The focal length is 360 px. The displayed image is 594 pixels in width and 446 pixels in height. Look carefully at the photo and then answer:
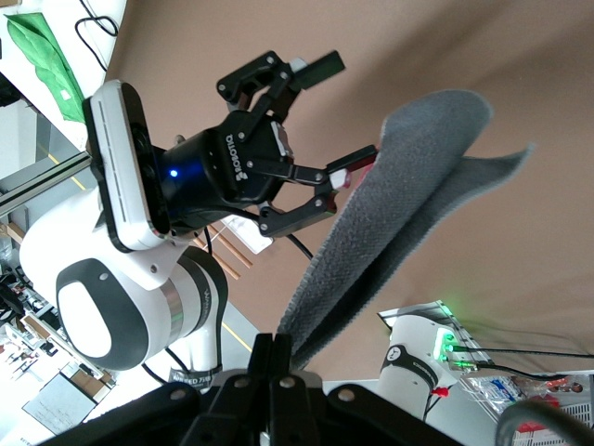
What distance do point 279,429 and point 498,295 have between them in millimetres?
776

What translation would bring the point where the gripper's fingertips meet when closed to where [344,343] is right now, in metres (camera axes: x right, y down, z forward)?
(0.157, 0.322, 0.989)

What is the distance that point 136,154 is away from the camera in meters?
0.29

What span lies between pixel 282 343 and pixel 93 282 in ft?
0.78

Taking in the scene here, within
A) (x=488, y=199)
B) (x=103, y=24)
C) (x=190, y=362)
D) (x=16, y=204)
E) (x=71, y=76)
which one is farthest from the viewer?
(x=16, y=204)

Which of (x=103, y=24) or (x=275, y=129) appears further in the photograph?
(x=103, y=24)

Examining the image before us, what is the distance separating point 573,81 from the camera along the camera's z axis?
469 millimetres

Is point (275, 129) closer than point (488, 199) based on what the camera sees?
Yes

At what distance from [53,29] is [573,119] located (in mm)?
1152

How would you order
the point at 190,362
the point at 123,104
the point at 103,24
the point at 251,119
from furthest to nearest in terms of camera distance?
1. the point at 103,24
2. the point at 190,362
3. the point at 251,119
4. the point at 123,104

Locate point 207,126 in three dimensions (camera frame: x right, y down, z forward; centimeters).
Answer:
(-21.9, -23.3, 85.5)

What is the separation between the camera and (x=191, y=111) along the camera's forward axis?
2.793ft

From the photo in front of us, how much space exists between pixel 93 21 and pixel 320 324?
970 millimetres

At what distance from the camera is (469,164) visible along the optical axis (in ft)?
0.72

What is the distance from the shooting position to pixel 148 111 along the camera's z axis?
93.1cm

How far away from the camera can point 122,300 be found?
0.31 meters

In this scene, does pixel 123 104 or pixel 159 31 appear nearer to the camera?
pixel 123 104

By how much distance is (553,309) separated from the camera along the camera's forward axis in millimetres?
693

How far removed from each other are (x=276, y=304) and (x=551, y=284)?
0.79 m

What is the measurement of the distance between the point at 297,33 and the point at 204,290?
1.509 ft

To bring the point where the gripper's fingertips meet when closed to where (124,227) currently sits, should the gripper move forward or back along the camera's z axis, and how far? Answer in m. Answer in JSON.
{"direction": "forward", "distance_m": 0.113}

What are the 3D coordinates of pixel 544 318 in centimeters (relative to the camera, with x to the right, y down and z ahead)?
(49.3, 18.9, 71.6)

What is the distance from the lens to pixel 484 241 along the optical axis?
676 mm

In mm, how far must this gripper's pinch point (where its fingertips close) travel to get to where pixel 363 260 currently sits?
62

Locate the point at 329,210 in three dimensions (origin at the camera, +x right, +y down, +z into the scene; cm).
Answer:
(2.6, -1.2, 30.5)

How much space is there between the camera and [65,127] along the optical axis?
3.887 feet

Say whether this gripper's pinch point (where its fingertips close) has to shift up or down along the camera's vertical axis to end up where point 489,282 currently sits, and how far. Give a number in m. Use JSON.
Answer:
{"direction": "down", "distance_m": 0.058}
